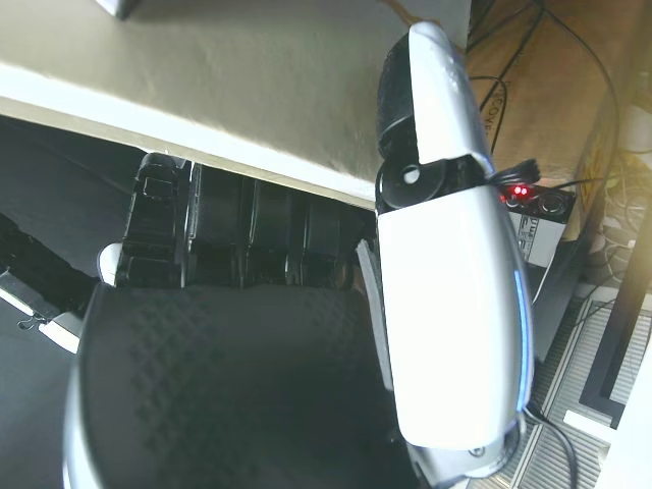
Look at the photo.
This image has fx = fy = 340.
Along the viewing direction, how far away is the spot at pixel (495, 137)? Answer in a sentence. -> The distance between the lens and the spot at pixel (495, 137) is 53.3cm.
